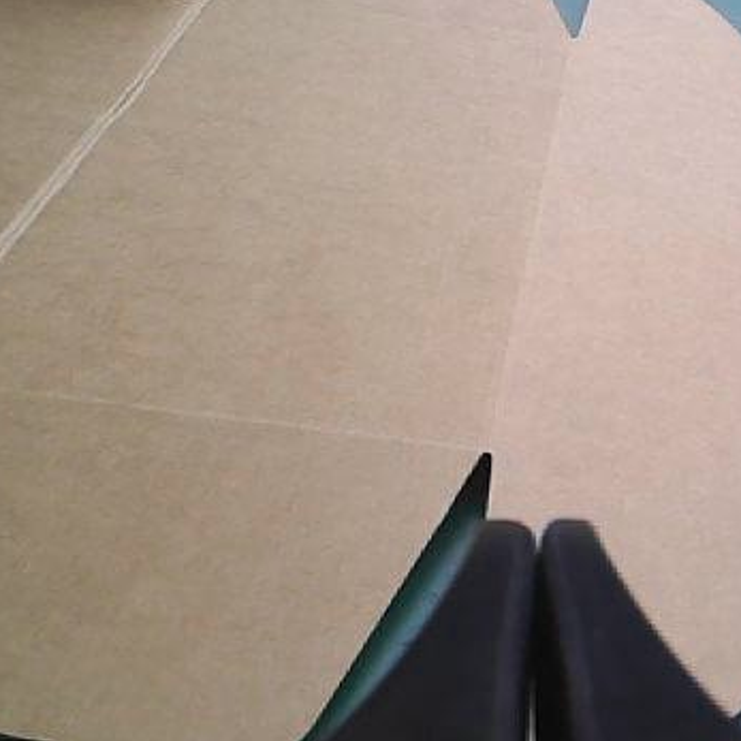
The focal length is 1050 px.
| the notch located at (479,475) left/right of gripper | left |
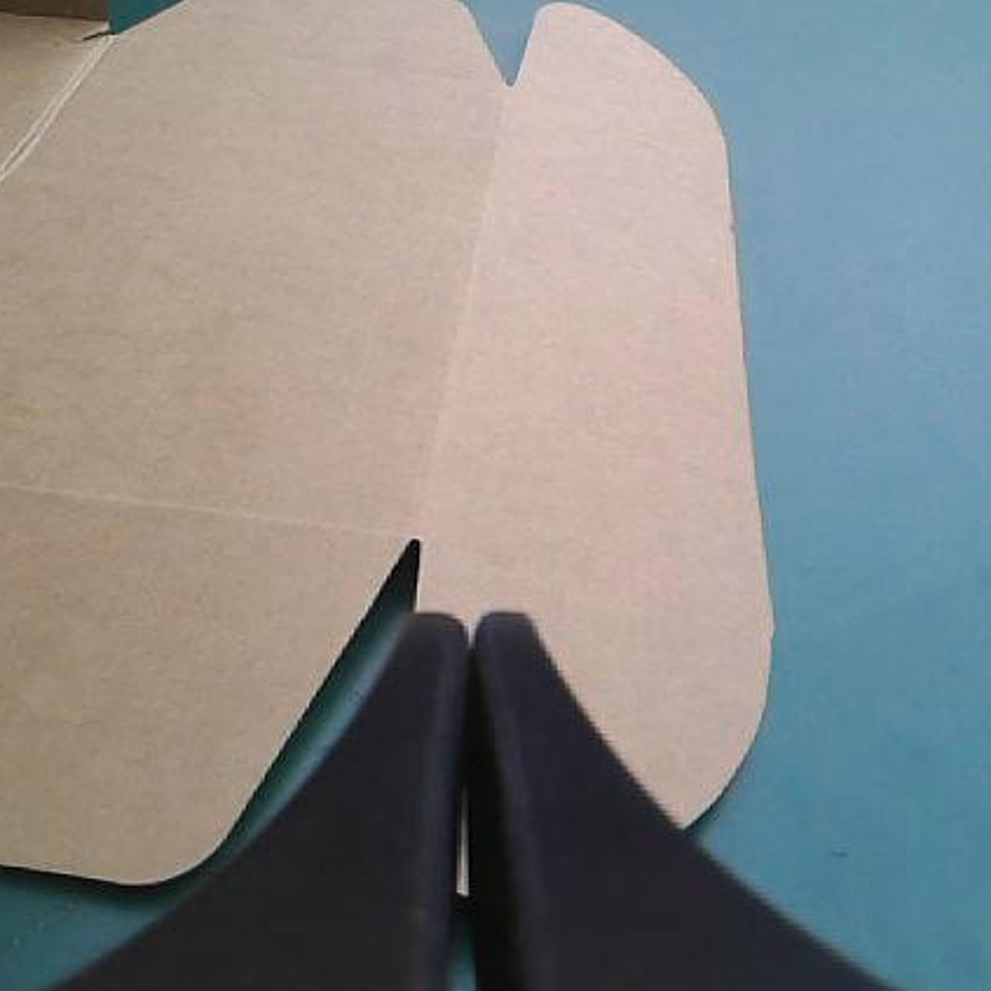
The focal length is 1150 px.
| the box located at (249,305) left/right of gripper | left |
